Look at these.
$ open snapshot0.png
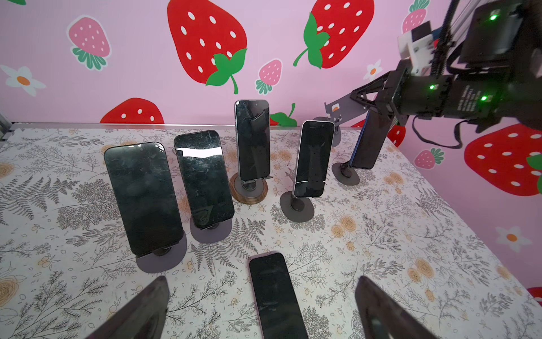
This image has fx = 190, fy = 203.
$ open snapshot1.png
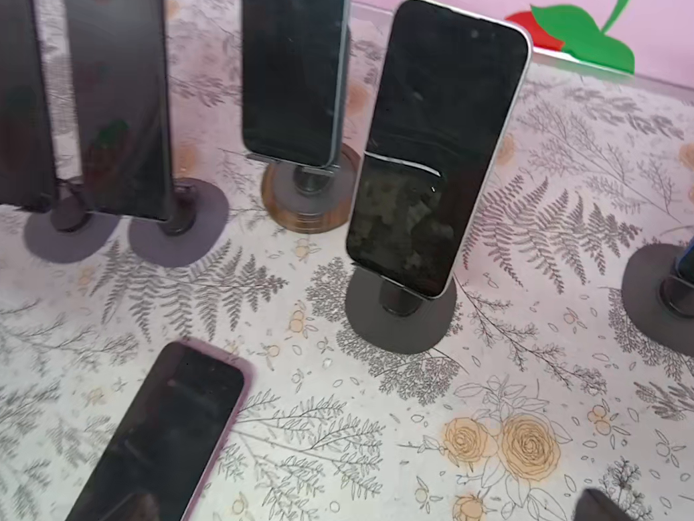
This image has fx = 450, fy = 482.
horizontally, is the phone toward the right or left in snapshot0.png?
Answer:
Left
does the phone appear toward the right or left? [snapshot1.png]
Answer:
Right
